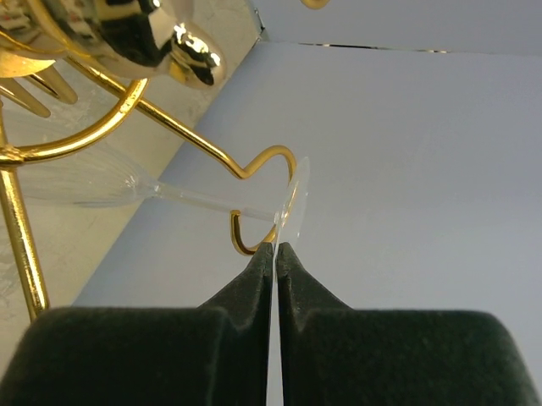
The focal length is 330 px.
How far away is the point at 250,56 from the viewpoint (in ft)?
2.020

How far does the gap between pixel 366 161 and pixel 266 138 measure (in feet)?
0.518

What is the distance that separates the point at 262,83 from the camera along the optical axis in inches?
22.52

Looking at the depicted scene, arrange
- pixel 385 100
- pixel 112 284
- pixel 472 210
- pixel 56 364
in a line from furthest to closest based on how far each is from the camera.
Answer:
pixel 385 100 → pixel 112 284 → pixel 472 210 → pixel 56 364

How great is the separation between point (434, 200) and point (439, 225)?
0.105 feet

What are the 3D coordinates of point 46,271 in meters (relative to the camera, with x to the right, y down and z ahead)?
(-0.262, 0.073, 0.373)

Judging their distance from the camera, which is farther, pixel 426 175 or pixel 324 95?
pixel 324 95

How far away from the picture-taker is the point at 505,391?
0.094 ft

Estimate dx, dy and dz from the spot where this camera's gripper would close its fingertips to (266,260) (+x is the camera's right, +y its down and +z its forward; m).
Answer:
(-0.002, 0.002, -0.036)

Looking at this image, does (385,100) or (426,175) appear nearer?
(426,175)

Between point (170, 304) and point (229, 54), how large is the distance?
15.41 inches

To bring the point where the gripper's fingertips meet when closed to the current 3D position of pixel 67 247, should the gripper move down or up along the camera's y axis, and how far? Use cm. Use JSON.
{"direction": "down", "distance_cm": 3.1}

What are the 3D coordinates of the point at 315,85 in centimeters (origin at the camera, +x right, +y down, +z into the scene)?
(6.3, -19.7, 53.8)

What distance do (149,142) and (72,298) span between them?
22.1 cm

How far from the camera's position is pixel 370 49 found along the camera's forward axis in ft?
1.785

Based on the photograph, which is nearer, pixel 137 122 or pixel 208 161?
pixel 137 122

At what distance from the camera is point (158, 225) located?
18.70 inches

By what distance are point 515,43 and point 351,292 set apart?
404mm

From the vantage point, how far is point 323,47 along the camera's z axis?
57.8 centimetres

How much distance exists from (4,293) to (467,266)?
1.591 feet

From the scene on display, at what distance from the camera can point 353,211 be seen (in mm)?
412

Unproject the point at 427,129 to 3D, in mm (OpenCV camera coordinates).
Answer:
(200, -103, 439)

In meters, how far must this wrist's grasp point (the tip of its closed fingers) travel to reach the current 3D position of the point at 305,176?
0.296

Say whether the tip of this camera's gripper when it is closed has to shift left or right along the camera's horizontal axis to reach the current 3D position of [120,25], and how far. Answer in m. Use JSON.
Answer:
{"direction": "left", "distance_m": 0.019}

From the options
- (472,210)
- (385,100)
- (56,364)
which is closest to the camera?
(56,364)

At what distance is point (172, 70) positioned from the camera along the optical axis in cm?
4.8

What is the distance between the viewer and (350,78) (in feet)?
1.723
